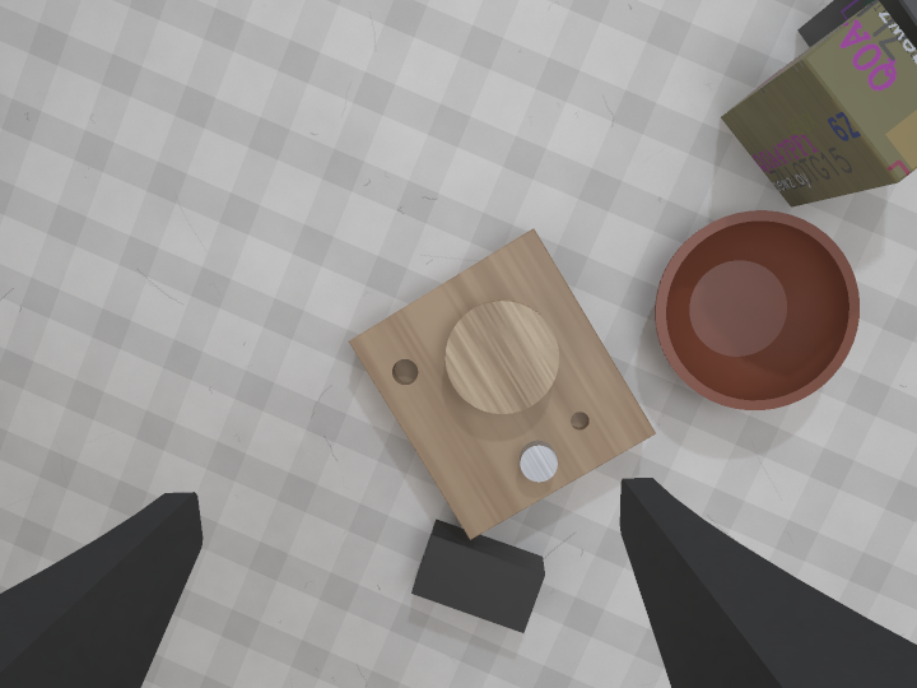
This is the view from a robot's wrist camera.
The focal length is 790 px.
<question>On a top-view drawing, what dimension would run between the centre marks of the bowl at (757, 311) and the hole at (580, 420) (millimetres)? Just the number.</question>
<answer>84</answer>
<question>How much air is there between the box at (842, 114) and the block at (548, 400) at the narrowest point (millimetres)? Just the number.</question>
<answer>94</answer>
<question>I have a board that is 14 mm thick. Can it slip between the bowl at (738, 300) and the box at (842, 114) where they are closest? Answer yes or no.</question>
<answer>no</answer>
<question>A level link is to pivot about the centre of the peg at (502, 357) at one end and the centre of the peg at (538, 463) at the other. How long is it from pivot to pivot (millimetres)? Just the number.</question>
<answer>47</answer>
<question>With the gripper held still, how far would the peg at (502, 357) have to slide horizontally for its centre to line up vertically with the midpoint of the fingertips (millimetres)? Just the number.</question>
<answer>24</answer>
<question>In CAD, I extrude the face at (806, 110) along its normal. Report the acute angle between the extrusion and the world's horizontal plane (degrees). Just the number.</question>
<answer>0</answer>
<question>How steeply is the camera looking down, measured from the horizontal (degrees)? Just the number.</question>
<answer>84</answer>
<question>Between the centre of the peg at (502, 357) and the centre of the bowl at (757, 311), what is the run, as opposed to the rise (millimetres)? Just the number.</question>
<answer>105</answer>
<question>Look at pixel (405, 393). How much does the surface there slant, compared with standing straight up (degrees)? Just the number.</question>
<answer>90</answer>
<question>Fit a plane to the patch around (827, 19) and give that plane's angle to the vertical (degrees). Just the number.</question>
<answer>0</answer>
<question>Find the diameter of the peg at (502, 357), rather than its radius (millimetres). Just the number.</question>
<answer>45</answer>
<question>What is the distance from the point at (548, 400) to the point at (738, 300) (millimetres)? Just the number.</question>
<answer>96</answer>
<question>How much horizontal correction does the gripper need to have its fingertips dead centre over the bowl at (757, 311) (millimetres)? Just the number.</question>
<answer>126</answer>
